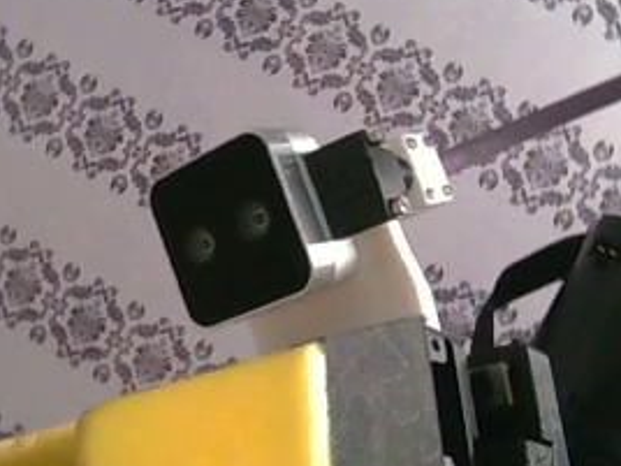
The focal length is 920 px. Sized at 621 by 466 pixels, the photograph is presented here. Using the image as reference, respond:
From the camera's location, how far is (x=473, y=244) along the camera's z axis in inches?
26.72

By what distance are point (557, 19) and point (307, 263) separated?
0.519 m

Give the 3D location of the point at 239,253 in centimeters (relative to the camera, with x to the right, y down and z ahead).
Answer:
(-1.8, 0.5, 22.5)

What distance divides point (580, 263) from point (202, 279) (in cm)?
10.8

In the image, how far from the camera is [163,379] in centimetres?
68.5

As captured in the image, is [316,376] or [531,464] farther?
[531,464]

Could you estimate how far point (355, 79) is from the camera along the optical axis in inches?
26.90

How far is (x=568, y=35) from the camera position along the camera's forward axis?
677 millimetres

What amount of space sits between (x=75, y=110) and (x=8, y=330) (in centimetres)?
18.0

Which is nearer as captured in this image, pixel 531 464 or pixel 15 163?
pixel 531 464

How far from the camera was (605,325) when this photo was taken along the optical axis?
0.813ft

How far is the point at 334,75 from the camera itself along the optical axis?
0.684 meters

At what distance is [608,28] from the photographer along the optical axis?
676 mm

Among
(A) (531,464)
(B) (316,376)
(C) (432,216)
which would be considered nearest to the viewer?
(B) (316,376)

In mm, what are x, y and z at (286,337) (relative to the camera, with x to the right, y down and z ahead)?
(-6, 26, 228)

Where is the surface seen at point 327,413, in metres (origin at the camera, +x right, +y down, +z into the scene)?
(0.002, 0.028, 0.141)

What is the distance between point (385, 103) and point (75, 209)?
0.813ft

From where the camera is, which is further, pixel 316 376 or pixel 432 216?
pixel 432 216

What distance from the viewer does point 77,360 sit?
68.8cm

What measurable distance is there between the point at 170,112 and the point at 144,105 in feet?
0.068

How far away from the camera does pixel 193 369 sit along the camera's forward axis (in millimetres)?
684

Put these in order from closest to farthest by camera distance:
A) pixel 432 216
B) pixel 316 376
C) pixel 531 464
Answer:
pixel 316 376
pixel 531 464
pixel 432 216

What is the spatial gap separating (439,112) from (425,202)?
45.5cm
